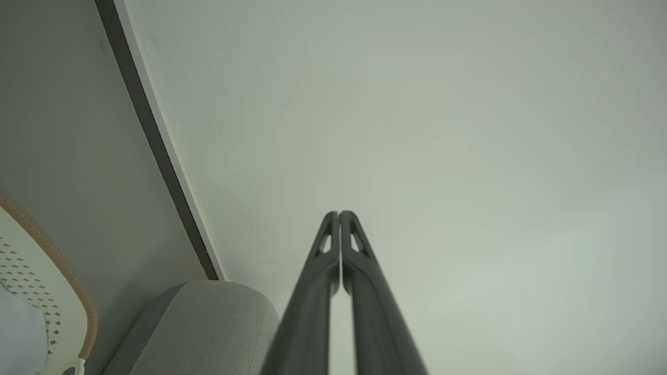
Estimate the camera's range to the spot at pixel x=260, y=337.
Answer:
about 58.4 cm
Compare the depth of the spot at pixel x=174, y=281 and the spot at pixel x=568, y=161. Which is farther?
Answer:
the spot at pixel x=174, y=281
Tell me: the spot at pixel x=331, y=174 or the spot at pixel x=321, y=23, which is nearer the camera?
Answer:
the spot at pixel x=321, y=23
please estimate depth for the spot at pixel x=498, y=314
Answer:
about 105.3 cm
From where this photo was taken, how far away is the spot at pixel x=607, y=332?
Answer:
about 113.3 cm
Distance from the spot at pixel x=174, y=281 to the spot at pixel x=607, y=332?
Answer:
about 187.4 cm
